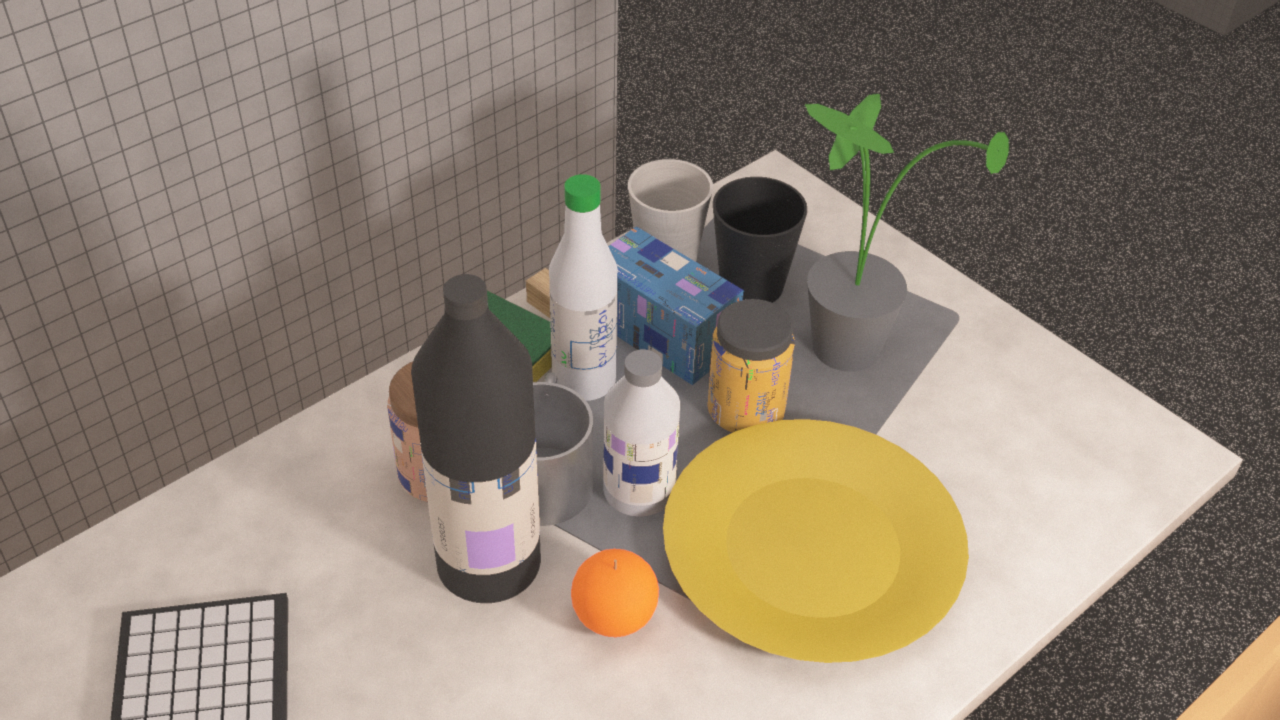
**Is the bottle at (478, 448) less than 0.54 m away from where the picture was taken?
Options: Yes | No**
No

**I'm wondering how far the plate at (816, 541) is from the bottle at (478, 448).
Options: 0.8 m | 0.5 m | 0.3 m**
0.3 m

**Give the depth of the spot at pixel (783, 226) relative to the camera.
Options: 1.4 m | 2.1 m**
1.4 m

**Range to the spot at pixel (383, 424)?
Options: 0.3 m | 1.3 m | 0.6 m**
1.3 m

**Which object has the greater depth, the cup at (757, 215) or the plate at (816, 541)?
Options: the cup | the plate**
the cup

